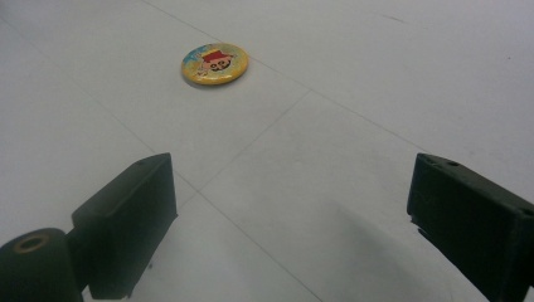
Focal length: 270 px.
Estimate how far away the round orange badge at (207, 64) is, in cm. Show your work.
Real size ~ 4.3 cm
Opposite edges: (181, 68), (247, 59)
Size in pixels = sqrt((247 - 181)**2 + (68 - 59)**2) = 67 px
Distance = focal length * real size / size in pixels = 270 * 4.3 / 67 = 17.3 cm
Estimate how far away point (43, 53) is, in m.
0.20
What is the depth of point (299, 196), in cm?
13.0
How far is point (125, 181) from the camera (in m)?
0.07
